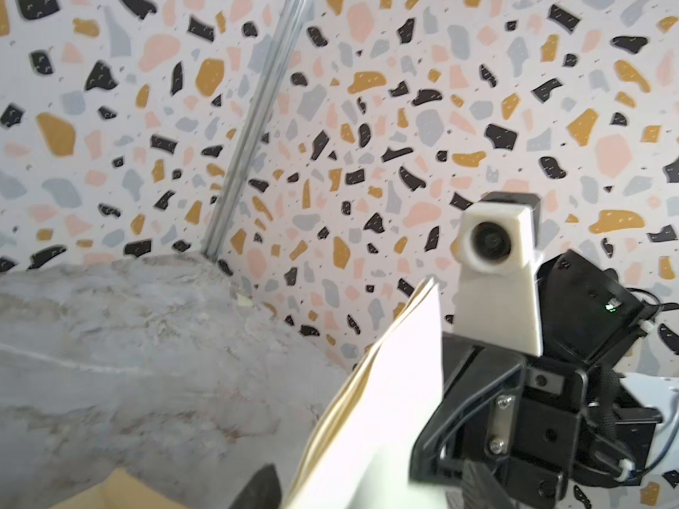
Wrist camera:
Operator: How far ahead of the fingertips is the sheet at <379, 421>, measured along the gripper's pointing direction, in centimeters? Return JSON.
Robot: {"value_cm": 2.1}
